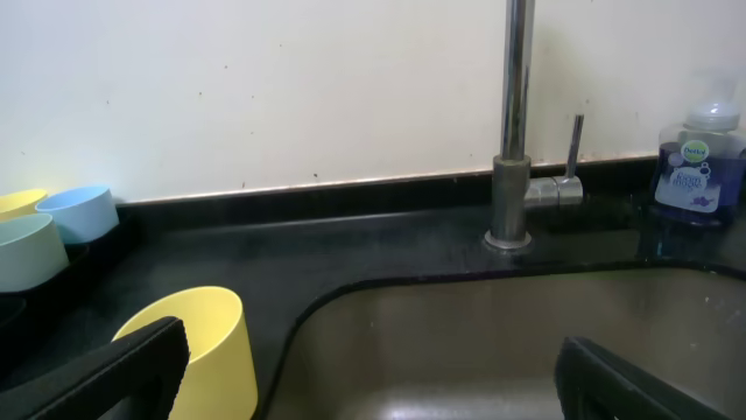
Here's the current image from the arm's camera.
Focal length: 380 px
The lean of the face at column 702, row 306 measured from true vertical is 8°.
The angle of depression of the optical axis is 28°.
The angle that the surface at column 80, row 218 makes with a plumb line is 12°.
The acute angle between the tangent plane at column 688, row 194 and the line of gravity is 0°.
